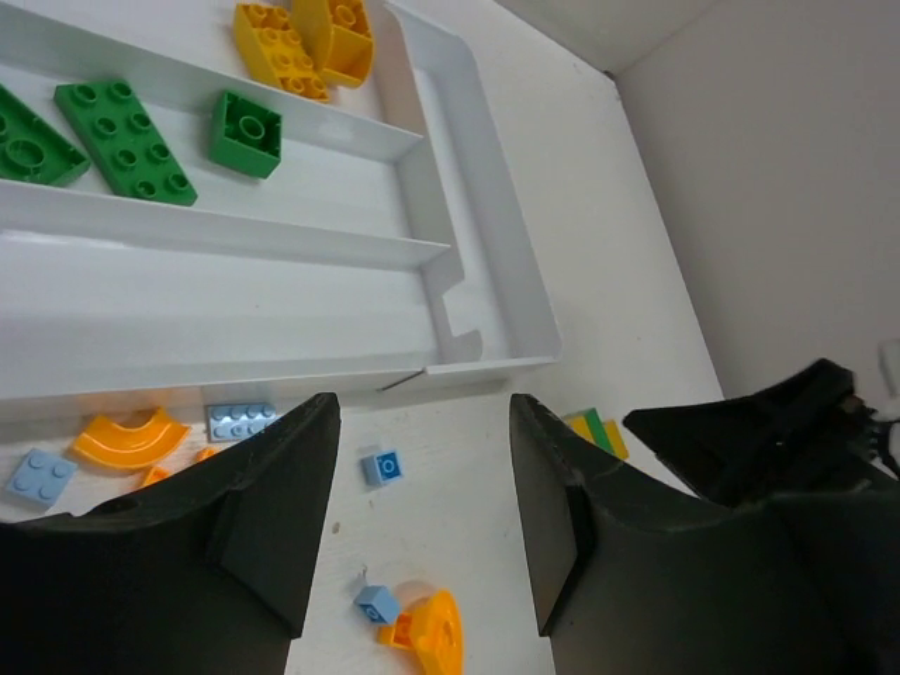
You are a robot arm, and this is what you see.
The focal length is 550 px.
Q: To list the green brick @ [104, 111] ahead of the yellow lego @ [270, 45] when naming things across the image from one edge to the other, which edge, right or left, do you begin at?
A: Left.
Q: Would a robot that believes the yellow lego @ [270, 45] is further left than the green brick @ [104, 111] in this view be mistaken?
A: Yes.
